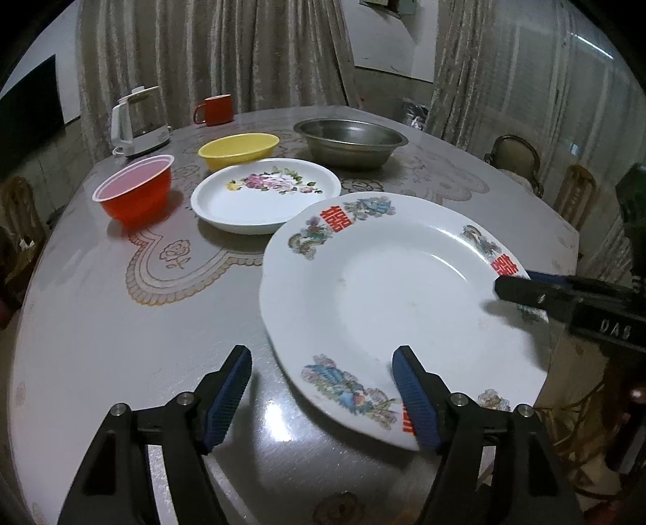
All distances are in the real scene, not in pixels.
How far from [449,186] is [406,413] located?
366 millimetres

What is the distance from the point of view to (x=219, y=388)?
0.079 metres

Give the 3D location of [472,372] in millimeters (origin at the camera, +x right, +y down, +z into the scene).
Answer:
(90, 54, 120)

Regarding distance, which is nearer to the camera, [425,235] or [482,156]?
[425,235]

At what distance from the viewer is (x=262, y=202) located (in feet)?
0.799

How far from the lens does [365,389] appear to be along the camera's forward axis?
100 mm

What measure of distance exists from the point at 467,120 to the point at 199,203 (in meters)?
2.630

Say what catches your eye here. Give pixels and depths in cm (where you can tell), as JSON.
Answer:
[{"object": "yellow bowl", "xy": [238, 150]}, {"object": "floral white plate", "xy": [265, 198], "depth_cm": 24.9}, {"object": "round table", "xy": [101, 323]}, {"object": "white kettle", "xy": [137, 121], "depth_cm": 107.7}, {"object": "red bowl", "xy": [137, 194], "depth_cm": 19.8}, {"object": "steel basin", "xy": [349, 141]}]

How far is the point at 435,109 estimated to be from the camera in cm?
188.1

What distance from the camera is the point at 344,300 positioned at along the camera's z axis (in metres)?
0.157

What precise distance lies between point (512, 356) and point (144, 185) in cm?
35.4

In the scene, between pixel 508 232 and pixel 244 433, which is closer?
pixel 244 433

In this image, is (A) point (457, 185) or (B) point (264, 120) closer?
(A) point (457, 185)

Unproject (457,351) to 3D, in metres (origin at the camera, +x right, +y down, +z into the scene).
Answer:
(0.085, 0.044, 0.135)

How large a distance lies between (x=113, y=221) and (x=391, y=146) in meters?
0.391

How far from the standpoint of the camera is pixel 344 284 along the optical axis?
16.3 cm

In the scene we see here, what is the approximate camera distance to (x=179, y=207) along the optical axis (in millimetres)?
256

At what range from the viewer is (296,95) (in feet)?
4.940
